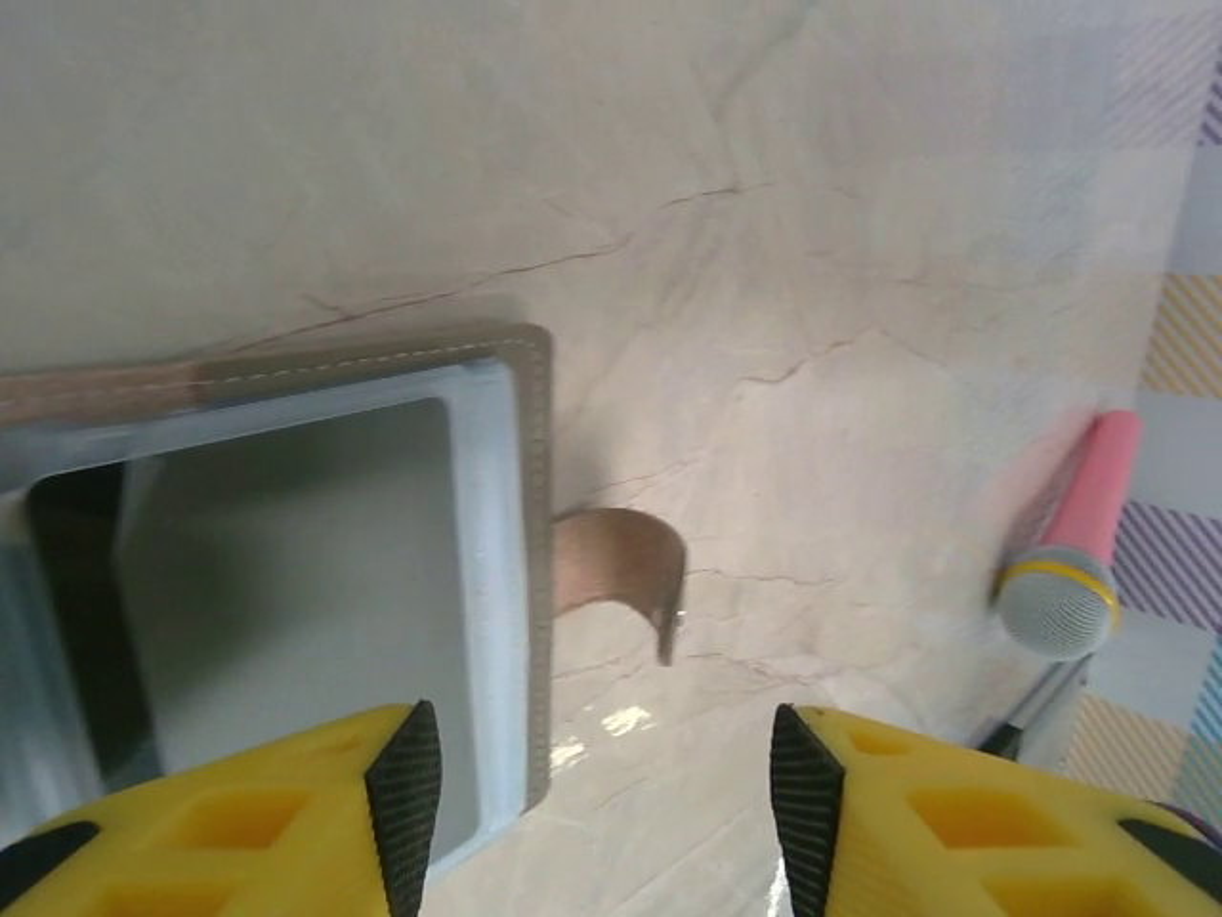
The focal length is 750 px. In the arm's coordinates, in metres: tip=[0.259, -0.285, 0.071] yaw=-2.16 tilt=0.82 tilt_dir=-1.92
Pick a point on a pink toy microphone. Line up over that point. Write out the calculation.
Pink toy microphone: at (1070, 545)
Where the gripper would land: (417, 630)
Error right in the image ≈ 0.354 m
Error up in the image ≈ -0.086 m (measured in the arm's xy plane; from this camera angle, the point appears above the landing spot)
Image right, in the arm's axes = (cos(yaw), sin(yaw)) = (cos(-2.16), sin(-2.16)) = (-0.556, -0.831)
Image up, in the arm's axes = (-sin(yaw), cos(yaw)) = (0.831, -0.556)
Move = error right · image right + error up · image up = 0.354 · (-0.556, -0.831) + (-0.086) · (0.831, -0.556) = (-0.268, -0.246) m
Goal = tip + move = (0.259, -0.285) + (-0.268, -0.246) = (-0.009, -0.531) m
Length of the move = √((-0.268)² + (-0.246)²) = 0.364 m
Already lined up (within 0.02 m)? 0.364 ≥ 0.02, so no
